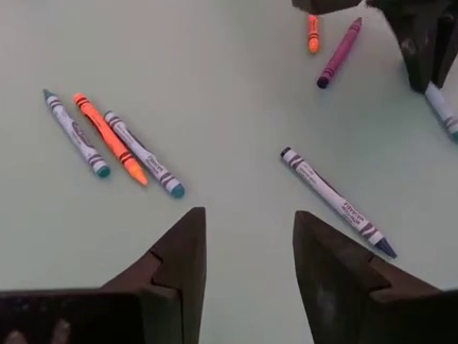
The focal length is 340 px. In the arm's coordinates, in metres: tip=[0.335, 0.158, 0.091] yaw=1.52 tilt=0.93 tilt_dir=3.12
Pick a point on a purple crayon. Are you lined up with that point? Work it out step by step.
Purple crayon: pixel (344, 49)
Spot straight below the gripper: (247, 291)
Offset right in the picture ≈ 0.086 m
Offset up in the picture ≈ 0.186 m
Picture right, in the arm's axes = (cos(yaw), sin(yaw)) = (cos(1.52), sin(1.52)) = (0.051, 0.999)
Picture up, in the arm's axes = (-sin(yaw), cos(yaw)) = (-0.999, 0.051)
Move = offset right · picture right + offset up · picture up = 0.086 · (0.051, 0.999) + 0.186 · (-0.999, 0.051) = (-0.181, 0.095) m
Goal = tip + move = (0.335, 0.158) + (-0.181, 0.095) = (0.154, 0.253) m
Distance to move = √((-0.181)² + 0.095²) = 0.204 m
Lined up (within 0.02 m)? 0.204 ≥ 0.02, so no
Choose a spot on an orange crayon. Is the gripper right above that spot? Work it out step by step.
Orange crayon: pixel (122, 154)
Spot straight below the gripper: (247, 291)
Offset right in the picture ≈ -0.078 m
Offset up in the picture ≈ 0.085 m
Picture right, in the arm's axes = (cos(yaw), sin(yaw)) = (cos(1.52), sin(1.52)) = (0.051, 0.999)
Picture up, in the arm's axes = (-sin(yaw), cos(yaw)) = (-0.999, 0.051)
Move = offset right · picture right + offset up · picture up = -0.078 · (0.051, 0.999) + 0.085 · (-0.999, 0.051) = (-0.089, -0.074) m
Goal = tip + move = (0.335, 0.158) + (-0.089, -0.074) = (0.246, 0.084) m
Distance to move = √((-0.089)² + (-0.074)²) = 0.116 m
Lined up (within 0.02 m)? 0.116 ≥ 0.02, so no
